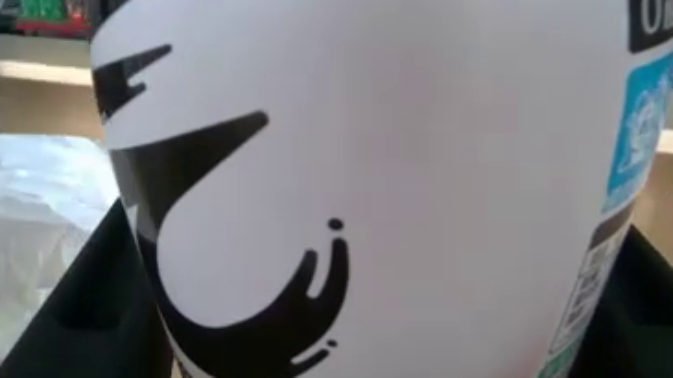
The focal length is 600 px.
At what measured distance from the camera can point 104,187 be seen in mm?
497

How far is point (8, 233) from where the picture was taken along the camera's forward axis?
496 millimetres

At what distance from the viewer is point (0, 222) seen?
0.490 m

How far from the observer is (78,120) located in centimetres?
75.6

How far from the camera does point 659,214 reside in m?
0.541

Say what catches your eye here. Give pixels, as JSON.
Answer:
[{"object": "bottle", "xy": [404, 152]}]

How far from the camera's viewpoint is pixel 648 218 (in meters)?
0.571

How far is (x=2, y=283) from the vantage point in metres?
0.505
